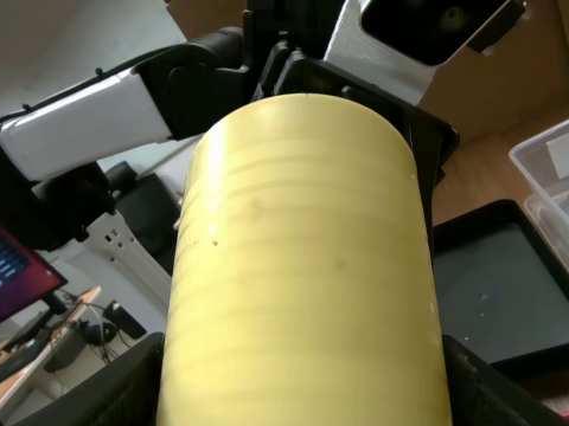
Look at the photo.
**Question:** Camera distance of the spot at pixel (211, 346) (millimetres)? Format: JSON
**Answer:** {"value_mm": 68}

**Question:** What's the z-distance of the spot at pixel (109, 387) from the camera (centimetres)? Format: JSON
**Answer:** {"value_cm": 6.6}

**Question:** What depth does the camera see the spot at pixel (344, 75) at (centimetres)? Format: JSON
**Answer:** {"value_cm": 15.1}

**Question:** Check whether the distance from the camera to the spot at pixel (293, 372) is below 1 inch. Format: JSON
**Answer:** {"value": false}

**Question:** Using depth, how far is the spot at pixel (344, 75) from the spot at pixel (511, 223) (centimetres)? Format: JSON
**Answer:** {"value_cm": 51.9}

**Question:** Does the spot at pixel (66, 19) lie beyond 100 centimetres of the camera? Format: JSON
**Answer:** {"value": true}

